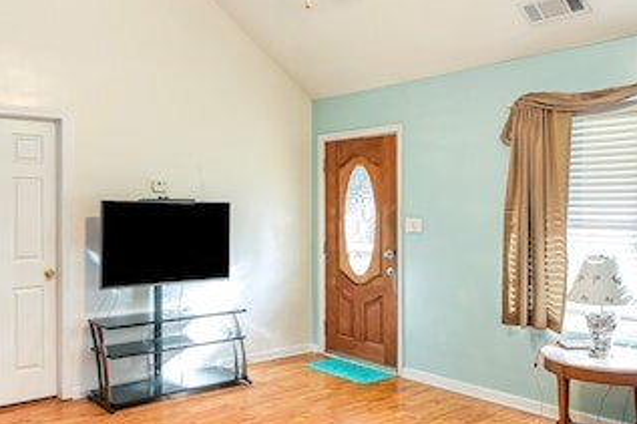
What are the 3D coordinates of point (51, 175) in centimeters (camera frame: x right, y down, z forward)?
(-195, -26, 467)

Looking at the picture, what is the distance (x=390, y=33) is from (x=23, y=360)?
3.60 metres

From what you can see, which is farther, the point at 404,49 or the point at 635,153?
the point at 404,49

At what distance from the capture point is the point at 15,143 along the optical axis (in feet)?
14.8

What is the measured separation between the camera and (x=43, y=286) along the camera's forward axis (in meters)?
4.61

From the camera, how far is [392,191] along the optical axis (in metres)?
5.58

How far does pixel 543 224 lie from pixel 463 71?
135cm

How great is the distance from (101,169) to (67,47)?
2.96 feet

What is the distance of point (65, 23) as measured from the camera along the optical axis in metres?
4.73

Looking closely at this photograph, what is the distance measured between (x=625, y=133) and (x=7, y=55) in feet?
13.4

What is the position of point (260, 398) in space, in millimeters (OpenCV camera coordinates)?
(-441, 1402, 4762)

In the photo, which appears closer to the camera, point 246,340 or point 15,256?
point 15,256

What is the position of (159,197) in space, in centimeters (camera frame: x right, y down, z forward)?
(-127, -10, 514)

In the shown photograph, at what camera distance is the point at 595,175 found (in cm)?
432

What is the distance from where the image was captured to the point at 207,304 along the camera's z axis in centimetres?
546

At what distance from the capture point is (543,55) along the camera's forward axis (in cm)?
456

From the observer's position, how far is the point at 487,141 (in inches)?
191

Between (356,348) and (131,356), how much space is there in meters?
2.06

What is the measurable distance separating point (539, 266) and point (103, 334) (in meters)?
3.17

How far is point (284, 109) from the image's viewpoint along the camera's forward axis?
609cm
